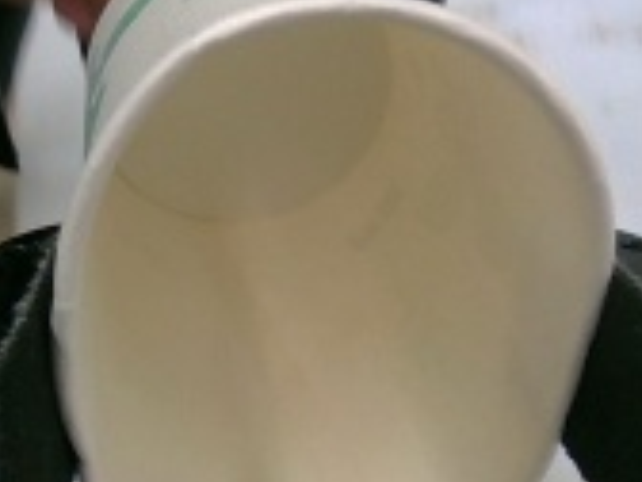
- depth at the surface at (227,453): 109 mm.
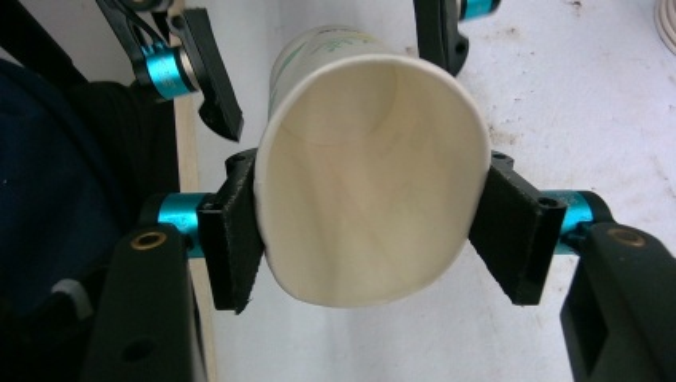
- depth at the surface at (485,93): 212 mm.
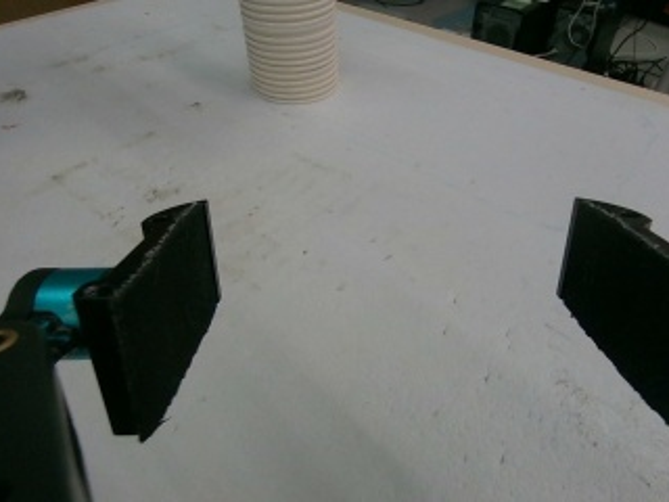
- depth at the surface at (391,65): 408 mm.
